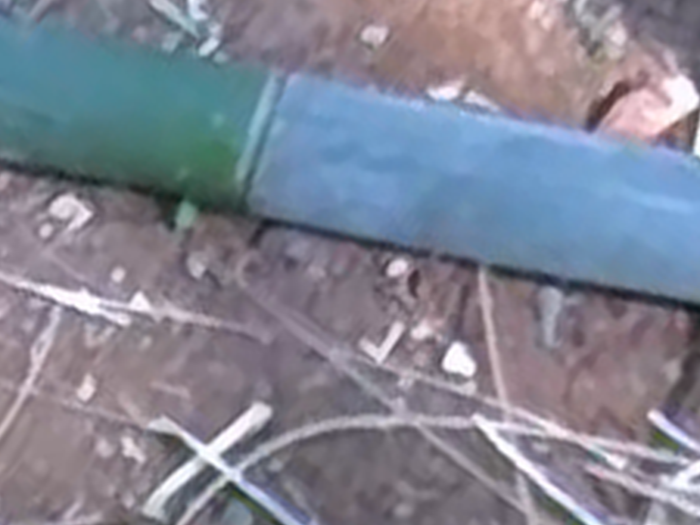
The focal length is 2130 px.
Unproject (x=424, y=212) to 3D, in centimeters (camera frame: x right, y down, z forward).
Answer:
(3.4, -2.3, 97.6)

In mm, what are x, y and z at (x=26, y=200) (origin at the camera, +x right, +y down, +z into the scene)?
(-154, -30, 1014)

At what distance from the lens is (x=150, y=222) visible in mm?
1009

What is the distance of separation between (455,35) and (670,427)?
25.7 cm

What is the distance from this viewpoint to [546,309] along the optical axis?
3.292ft

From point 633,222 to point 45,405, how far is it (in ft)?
0.916

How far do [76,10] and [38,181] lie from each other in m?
0.128

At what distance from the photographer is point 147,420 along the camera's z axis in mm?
949

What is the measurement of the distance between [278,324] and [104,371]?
8.4 cm

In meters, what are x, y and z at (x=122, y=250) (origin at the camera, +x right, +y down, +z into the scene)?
(-0.107, -0.006, 1.000)

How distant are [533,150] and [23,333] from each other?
0.809 ft

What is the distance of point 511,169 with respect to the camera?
96.8cm

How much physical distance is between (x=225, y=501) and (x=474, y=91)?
27.9cm

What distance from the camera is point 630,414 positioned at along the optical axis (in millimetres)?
977

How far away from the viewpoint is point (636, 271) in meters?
0.982

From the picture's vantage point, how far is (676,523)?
93.5cm

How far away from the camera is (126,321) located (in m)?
0.978

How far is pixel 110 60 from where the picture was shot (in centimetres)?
97.9
